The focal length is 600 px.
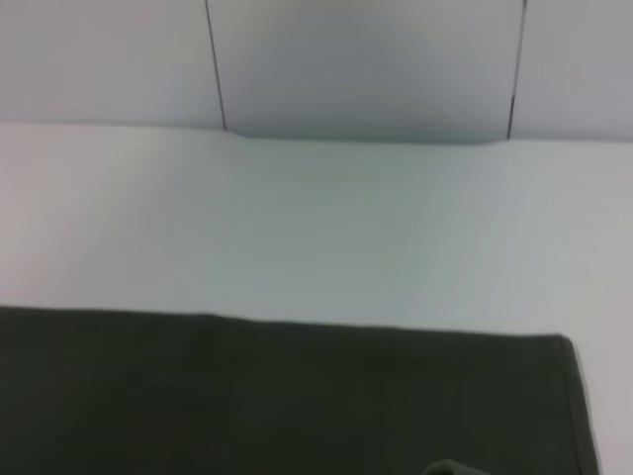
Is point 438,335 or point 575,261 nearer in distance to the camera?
point 438,335

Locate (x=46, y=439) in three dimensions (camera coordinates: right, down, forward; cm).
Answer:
(-19.0, 13.8, 41.7)

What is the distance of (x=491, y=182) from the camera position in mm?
716

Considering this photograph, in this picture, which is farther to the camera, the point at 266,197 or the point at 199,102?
the point at 199,102

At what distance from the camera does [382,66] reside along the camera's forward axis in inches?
31.08

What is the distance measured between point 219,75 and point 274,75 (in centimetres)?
8.0

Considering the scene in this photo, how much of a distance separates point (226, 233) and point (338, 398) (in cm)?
27.1

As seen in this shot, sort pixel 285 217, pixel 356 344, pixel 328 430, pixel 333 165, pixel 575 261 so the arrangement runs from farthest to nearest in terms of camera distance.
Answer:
pixel 333 165 > pixel 285 217 > pixel 575 261 > pixel 356 344 > pixel 328 430

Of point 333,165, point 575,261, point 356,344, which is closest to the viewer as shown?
point 356,344

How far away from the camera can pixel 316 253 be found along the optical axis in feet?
1.980

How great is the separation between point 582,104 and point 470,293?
1.264ft

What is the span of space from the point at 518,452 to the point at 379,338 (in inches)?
5.49

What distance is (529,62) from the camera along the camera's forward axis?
763 mm

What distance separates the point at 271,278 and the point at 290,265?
0.026 metres

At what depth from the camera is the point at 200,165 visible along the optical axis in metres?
0.797

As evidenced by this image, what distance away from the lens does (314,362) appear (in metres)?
0.468

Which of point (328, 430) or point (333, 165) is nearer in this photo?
point (328, 430)

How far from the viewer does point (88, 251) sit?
629mm

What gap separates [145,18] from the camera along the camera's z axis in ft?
2.635

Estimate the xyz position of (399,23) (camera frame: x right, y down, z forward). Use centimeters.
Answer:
(9.6, -26.9, 75.1)

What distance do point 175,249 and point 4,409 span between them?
8.93 inches

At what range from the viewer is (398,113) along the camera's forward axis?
82.6 centimetres

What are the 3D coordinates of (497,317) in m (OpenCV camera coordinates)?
(0.147, 0.066, 0.506)
